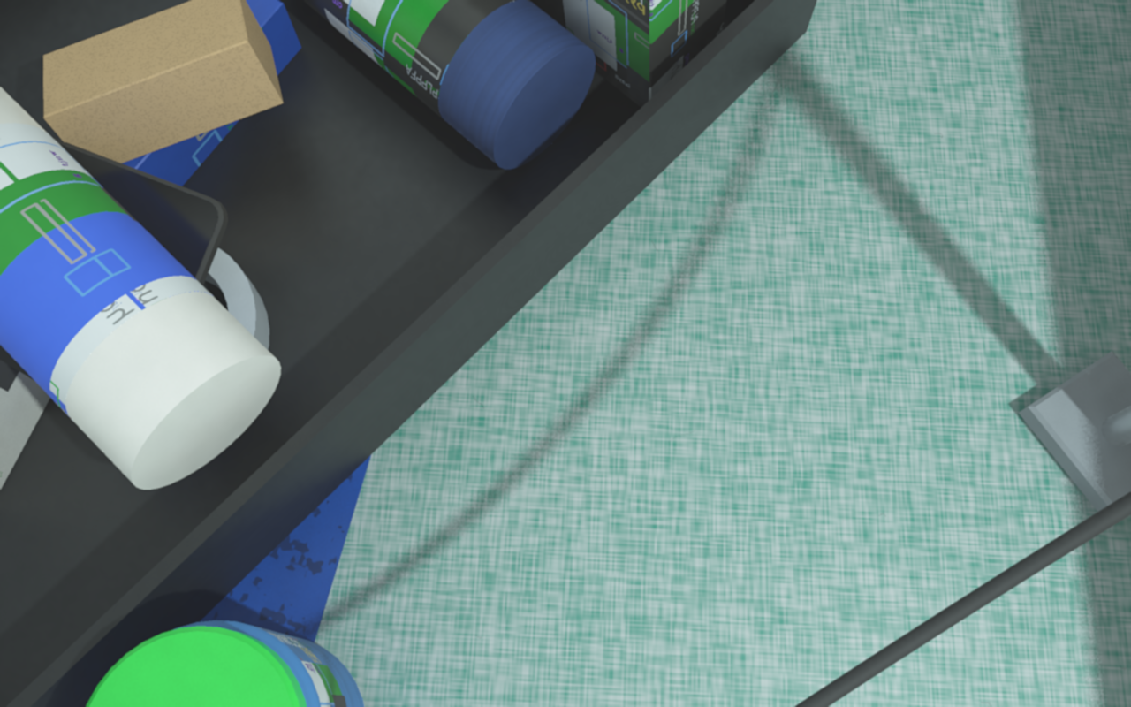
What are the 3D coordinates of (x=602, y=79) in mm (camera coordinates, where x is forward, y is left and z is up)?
(578, -21, 155)

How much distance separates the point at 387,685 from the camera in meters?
0.476

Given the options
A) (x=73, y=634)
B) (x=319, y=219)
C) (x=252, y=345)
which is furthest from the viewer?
(x=319, y=219)

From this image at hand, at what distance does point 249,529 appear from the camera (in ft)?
1.483

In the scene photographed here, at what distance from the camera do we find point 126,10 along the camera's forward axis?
0.595 metres

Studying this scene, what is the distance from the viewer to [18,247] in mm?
405

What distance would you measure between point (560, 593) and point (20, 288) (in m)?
0.269

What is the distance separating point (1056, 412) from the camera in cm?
50.2

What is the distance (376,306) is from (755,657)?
257 millimetres

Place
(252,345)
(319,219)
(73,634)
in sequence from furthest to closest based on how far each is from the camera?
(319,219)
(73,634)
(252,345)

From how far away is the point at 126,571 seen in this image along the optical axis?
19.24 inches

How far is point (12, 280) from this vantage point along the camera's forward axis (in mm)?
404

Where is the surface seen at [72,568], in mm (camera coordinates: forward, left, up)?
(489, 237, -103)

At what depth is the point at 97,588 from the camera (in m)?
0.486

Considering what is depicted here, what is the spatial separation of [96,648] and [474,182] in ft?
0.959

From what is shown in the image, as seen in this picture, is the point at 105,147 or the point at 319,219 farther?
the point at 319,219

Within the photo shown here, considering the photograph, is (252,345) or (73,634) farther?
(73,634)

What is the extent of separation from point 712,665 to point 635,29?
12.12 inches

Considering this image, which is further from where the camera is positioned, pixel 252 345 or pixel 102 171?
pixel 102 171

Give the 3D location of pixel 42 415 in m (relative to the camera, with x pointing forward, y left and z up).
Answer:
(0.515, 0.263, -0.031)

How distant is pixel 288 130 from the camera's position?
1.864 ft

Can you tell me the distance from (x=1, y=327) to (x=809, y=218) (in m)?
0.392

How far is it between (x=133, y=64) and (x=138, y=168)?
53mm
